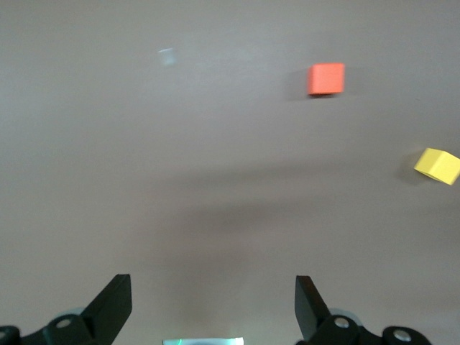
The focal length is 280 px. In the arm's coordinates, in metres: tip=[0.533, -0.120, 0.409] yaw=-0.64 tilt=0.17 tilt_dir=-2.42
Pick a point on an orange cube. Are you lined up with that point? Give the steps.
Orange cube: at (325, 77)
Going straight down, the gripper lands at: (234, 154)
Error right in the image ≈ 0.165 m
Error up in the image ≈ 0.140 m
Image right, in the arm's axes = (cos(yaw), sin(yaw)) = (cos(-0.64), sin(-0.64)) = (0.802, -0.597)
Image up, in the arm's axes = (-sin(yaw), cos(yaw)) = (0.597, 0.802)
Move = error right * image right + error up * image up = 0.165 * (0.802, -0.597) + 0.140 * (0.597, 0.802) = (0.216, 0.014) m
New position = tip + move = (0.533, -0.120) + (0.216, 0.014) = (0.749, -0.106) m
Length of the move = sqrt(0.216^2 + 0.014^2) = 0.216 m
Lined up (within 0.02 m)? 0.216 >= 0.02, so no
